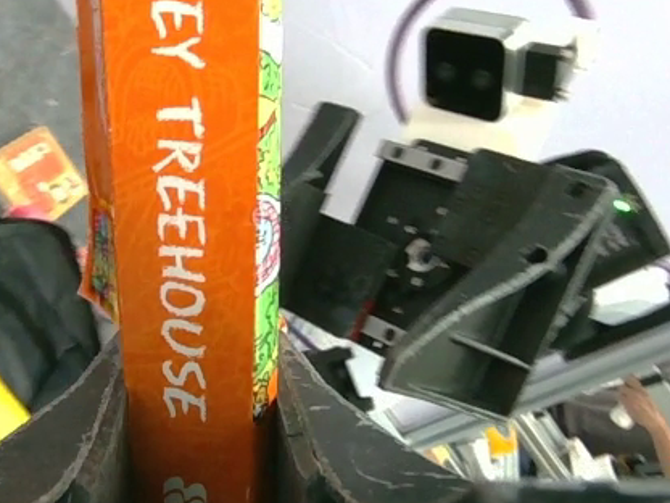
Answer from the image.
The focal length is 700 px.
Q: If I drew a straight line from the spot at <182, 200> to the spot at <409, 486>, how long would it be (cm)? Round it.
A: 5 centimetres
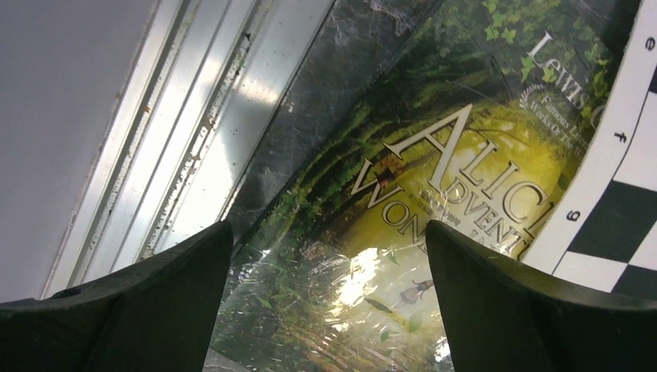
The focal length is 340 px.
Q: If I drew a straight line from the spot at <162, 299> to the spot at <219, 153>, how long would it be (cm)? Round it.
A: 8 centimetres
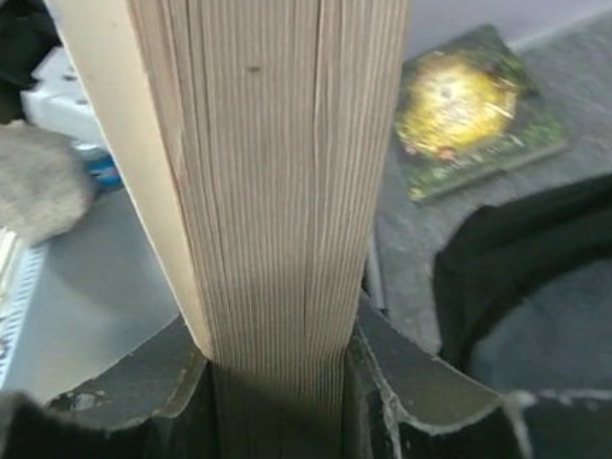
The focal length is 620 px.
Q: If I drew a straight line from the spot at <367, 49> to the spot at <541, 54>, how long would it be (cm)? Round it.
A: 65 centimetres
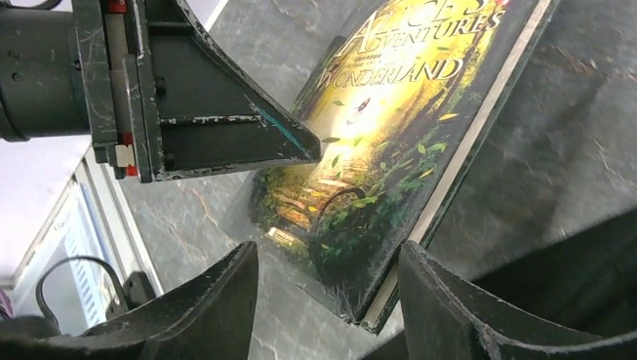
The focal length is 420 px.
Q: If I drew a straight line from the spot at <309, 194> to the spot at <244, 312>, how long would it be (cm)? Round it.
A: 9 centimetres
